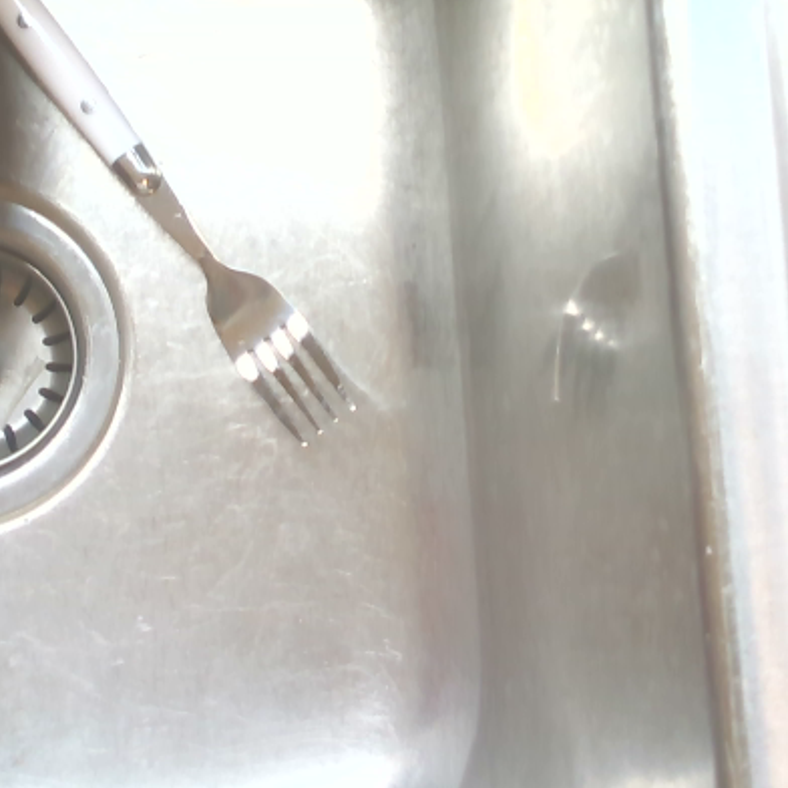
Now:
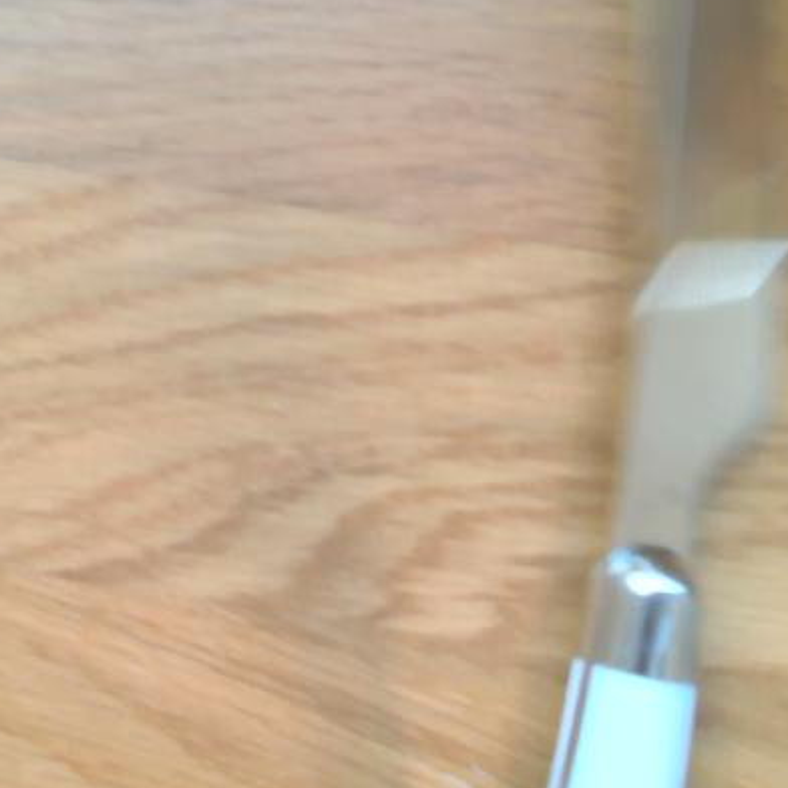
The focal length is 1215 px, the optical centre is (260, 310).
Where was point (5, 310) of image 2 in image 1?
out of view
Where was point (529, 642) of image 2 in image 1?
out of view
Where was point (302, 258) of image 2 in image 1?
out of view
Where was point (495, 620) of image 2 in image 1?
out of view
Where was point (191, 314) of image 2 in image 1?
out of view
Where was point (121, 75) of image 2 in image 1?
out of view
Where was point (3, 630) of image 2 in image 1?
out of view
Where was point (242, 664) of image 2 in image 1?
out of view
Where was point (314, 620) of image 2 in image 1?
out of view
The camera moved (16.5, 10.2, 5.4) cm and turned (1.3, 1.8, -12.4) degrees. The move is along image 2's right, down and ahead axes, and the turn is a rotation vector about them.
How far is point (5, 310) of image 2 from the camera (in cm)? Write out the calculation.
In image 1: out of view, so can't triangulate
Depth ≈ 14.7 cm
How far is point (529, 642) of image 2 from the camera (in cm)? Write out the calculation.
In image 1: out of view, so can't triangulate
Depth ≈ 14.6 cm
